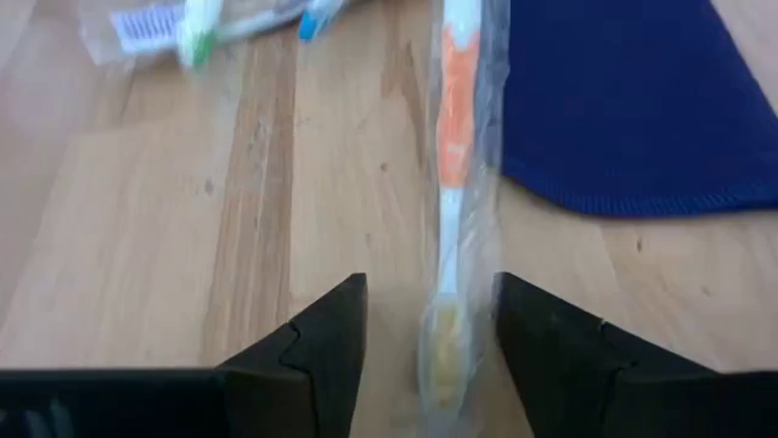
1. Tell me how much farther the gripper must advance to line up with the orange toothbrush at (458,194). Use m.
0.016 m.
2. Alignment to the orange toothbrush at (458,194), two components please: lateral and vertical.
A: right by 0.010 m / up by 0.022 m
B: right by 0.010 m / down by 0.022 m
A
